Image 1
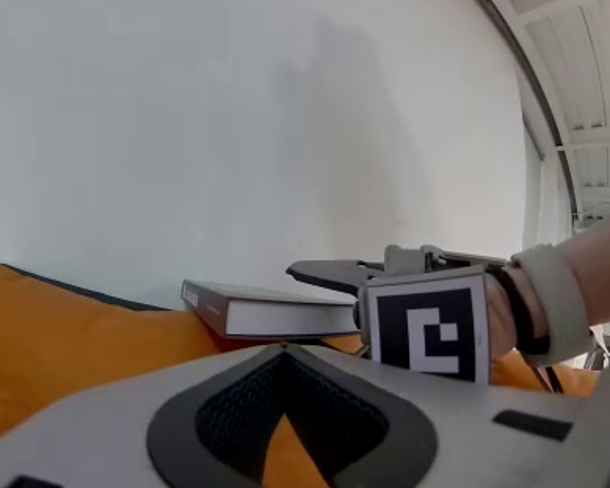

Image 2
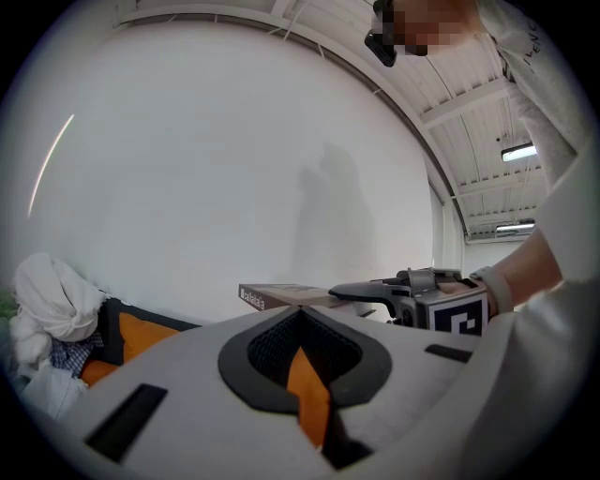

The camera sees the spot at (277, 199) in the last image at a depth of 48 cm.
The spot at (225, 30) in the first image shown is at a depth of 36 cm.
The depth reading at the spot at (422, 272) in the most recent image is 14 cm.
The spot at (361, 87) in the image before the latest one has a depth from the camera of 52 cm.
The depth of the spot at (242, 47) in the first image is 38 cm.
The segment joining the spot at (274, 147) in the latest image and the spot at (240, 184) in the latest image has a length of 21 cm.
